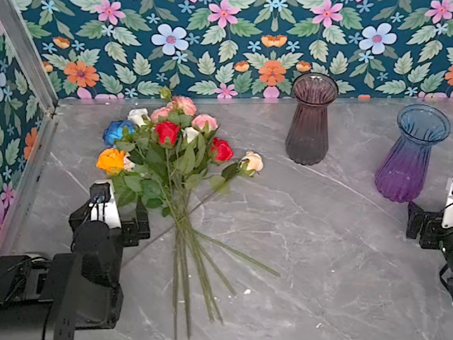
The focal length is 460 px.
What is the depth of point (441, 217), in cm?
82.7
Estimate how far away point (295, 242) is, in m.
0.974
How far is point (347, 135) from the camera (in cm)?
116.1
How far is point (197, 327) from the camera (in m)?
0.862
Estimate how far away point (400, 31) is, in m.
1.102
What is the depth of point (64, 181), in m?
1.078
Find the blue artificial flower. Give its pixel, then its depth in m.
(113, 134), 1.037 m
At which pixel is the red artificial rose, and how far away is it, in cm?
(165, 130), 104.4 cm
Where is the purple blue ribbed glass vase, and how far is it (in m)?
(402, 175), 0.967 m
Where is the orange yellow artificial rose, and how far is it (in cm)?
(112, 161), 104.9 cm
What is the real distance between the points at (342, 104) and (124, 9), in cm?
59.0
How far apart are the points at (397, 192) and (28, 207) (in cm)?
81.8
